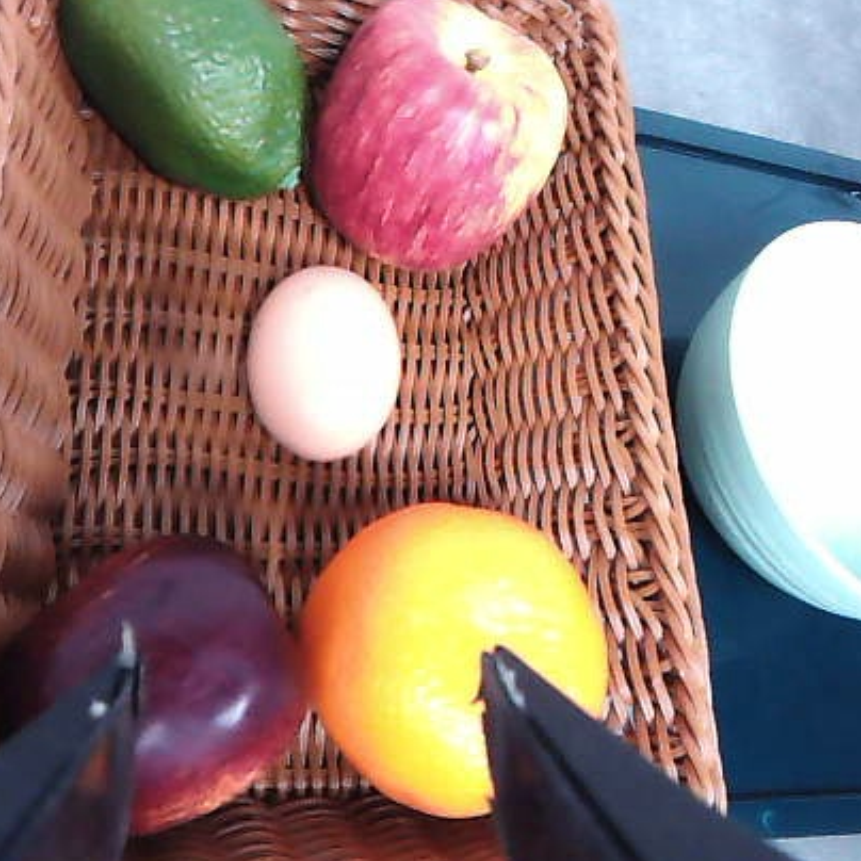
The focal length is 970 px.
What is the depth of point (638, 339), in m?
0.283
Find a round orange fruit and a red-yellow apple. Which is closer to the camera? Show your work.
Round orange fruit: pixel (455, 651), depth: about 22.7 cm
Red-yellow apple: pixel (437, 128), depth: about 26.2 cm
Compare the depths: 22.7 < 26.2
Closer to the camera: round orange fruit
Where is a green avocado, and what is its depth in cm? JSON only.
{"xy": [186, 58], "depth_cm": 26.2}
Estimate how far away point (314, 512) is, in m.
0.291
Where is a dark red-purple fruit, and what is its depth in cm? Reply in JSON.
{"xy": [171, 670], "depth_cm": 20.3}
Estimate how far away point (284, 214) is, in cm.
31.7
